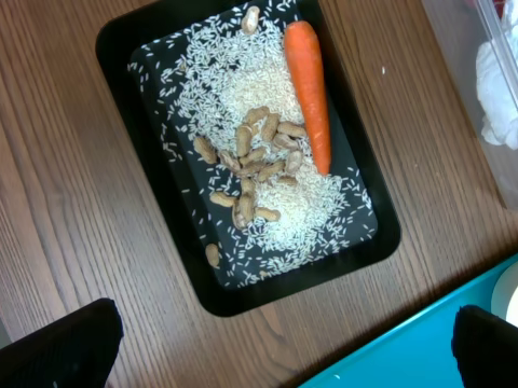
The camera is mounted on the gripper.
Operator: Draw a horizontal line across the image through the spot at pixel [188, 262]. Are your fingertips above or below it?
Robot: below
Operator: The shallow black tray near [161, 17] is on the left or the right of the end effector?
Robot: left
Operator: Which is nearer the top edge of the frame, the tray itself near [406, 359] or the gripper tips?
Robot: the gripper tips
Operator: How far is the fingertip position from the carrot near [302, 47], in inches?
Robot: 10.1 in
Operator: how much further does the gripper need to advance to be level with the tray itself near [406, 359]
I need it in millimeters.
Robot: 171 mm
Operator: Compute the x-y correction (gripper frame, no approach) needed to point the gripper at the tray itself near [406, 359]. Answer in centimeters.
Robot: 11.9 cm right, then 23.1 cm down
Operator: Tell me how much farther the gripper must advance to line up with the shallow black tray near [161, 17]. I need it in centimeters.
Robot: 28.0 cm
